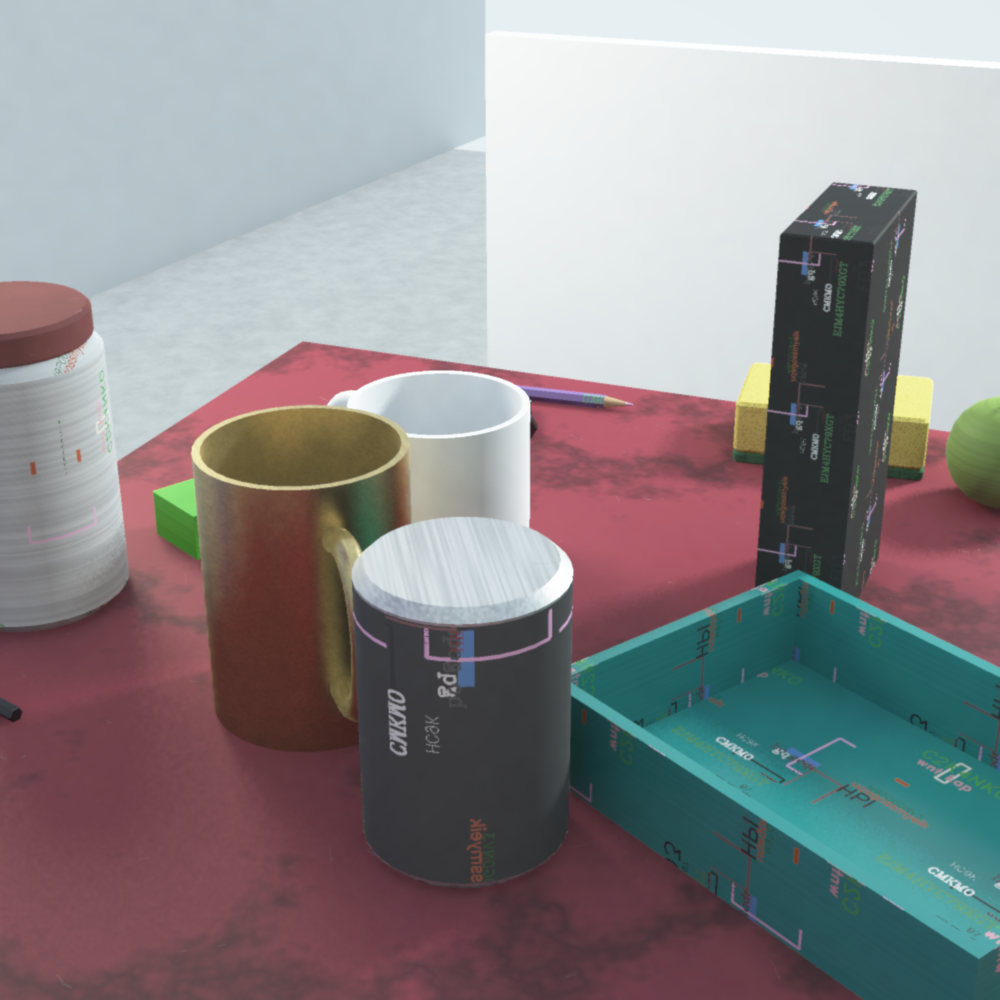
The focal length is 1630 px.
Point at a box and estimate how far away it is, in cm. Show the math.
Location: (834, 384)
Edges: (810, 575), (851, 184)
Size in pixels = sqrt((851 - 810)^2 + (575 - 184)^2) = 393 px
Actual size ≈ 17.1 cm
Depth = focal length * actual size / size in pixels = 1630 * 17.1 / 393 = 70.9 cm
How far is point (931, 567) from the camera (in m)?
0.777
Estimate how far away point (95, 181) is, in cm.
414.4
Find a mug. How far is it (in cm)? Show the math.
Location: (292, 563)
Edges: (299, 406), (309, 751)
Size in pixels = sqrt((309 - 299)^2 + (751 - 406)^2) = 345 px
Actual size ≈ 13.9 cm
Depth = focal length * actual size / size in pixels = 1630 * 13.9 / 345 = 65.7 cm
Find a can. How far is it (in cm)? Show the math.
Location: (464, 698)
Edges: (462, 517), (462, 887)
Size in pixels = 887 - 517 = 370 px
Actual size ≈ 12.7 cm
Depth = focal length * actual size / size in pixels = 1630 * 12.7 / 370 = 55.9 cm
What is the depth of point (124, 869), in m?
0.571
